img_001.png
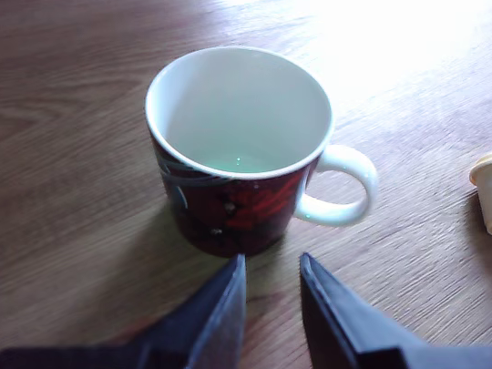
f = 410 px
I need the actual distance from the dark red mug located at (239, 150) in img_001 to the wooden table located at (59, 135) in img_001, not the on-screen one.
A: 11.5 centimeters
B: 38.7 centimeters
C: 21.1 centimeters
A
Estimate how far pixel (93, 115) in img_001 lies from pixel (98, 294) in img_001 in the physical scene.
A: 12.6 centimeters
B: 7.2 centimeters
A
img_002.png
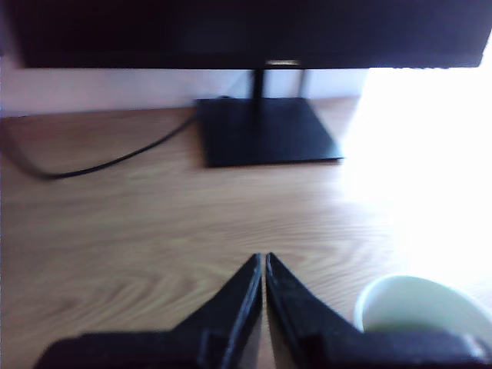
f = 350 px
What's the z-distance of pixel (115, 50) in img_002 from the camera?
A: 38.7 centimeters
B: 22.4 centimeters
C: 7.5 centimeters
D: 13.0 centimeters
A
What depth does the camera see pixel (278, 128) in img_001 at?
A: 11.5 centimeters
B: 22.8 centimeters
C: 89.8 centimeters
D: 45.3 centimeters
B
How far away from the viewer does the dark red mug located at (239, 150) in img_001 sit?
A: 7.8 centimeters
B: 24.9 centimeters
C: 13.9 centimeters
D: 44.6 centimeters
B
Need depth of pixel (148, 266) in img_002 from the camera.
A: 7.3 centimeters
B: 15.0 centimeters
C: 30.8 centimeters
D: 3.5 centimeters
C
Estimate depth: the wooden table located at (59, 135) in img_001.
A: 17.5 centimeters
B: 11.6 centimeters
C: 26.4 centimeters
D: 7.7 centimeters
C
